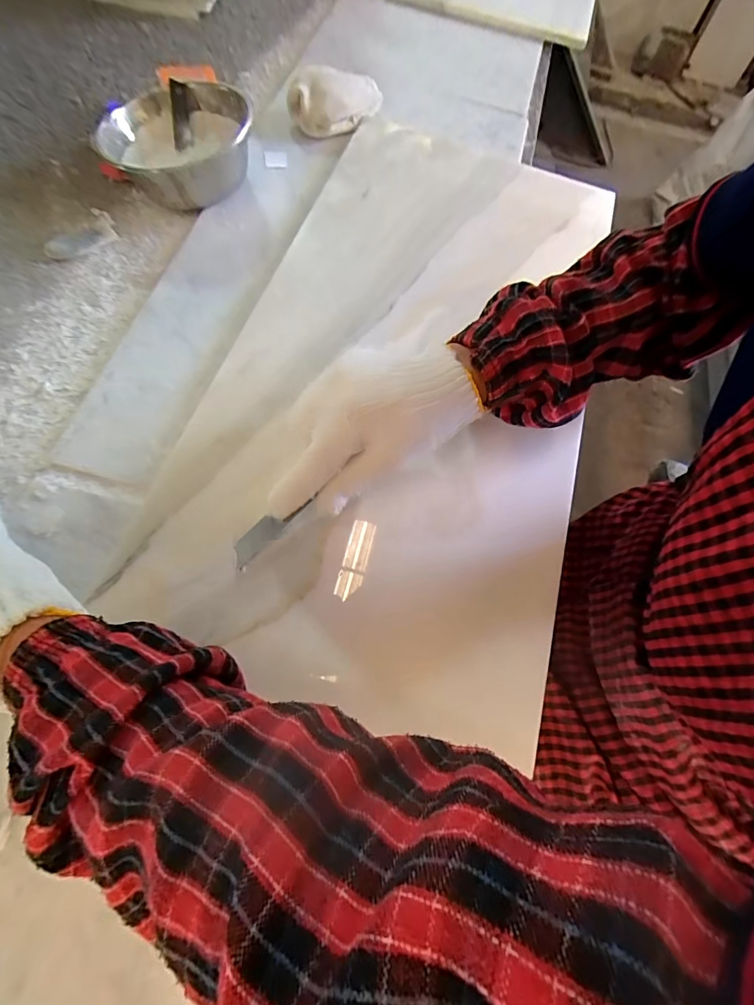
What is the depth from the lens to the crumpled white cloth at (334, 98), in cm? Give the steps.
Edges: (286, 102), (382, 102)
True span parallel to the image plane ~ 11.1 cm
Span in the image = 382 - 286 = 96 px
Focal length ~ 410 px
Distance from the camera = focal length * true span / span in the image = 410 * 11.1 / 96 = 47.4 cm
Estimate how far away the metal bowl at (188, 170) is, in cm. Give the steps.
Edges: (92, 145), (248, 145)
True span parallel to the image plane ~ 16.0 cm
Span in the image = 248 - 92 = 156 px
Distance from the camera = focal length * true span / span in the image = 410 * 16.0 / 156 = 42.1 cm
